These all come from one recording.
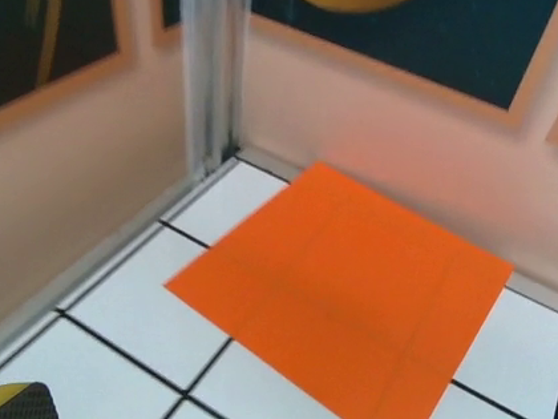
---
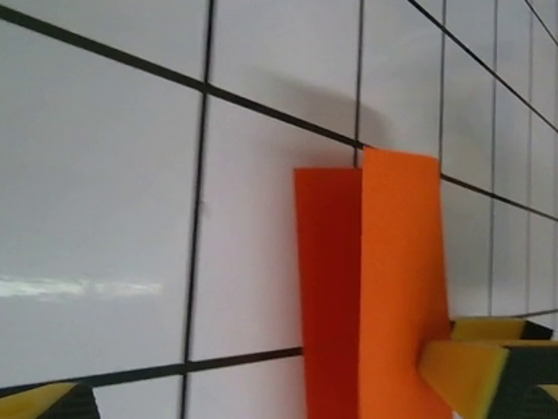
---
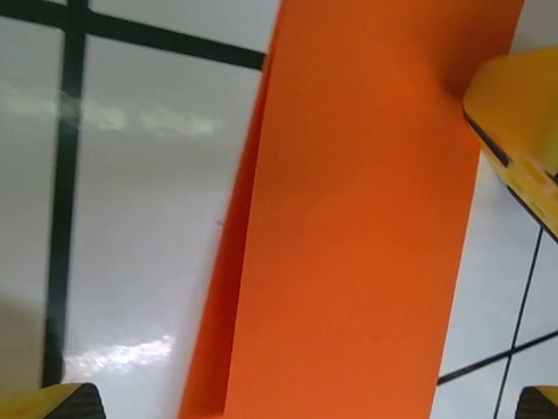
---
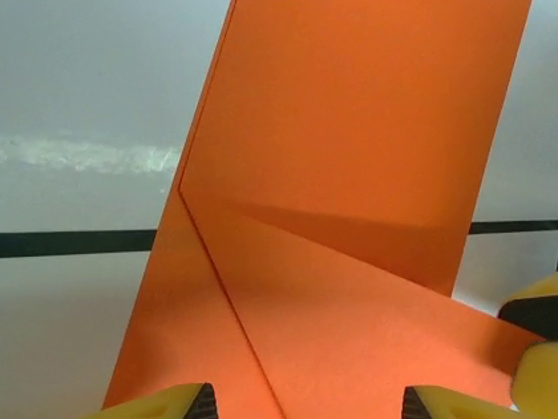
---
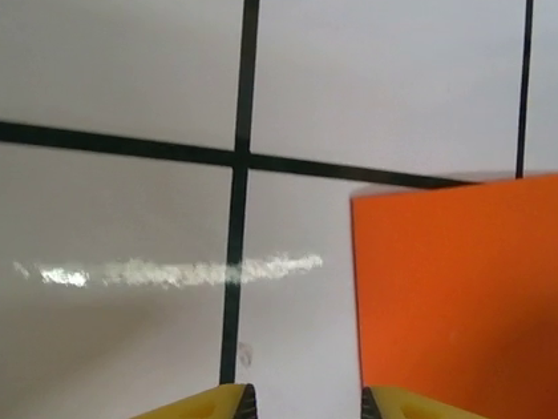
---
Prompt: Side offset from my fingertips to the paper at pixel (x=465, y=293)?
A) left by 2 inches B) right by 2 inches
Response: B

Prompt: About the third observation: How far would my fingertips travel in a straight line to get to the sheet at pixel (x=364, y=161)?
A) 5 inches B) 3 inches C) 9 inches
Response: B

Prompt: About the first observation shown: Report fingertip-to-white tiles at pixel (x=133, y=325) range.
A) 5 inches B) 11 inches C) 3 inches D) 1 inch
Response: B

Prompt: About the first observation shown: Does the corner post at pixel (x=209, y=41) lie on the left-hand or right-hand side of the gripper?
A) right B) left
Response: B

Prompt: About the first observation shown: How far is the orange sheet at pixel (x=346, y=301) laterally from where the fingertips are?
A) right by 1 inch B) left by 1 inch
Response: A

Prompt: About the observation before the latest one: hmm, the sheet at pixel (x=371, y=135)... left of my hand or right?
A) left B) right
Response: B

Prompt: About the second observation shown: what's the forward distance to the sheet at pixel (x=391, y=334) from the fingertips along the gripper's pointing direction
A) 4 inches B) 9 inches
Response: A

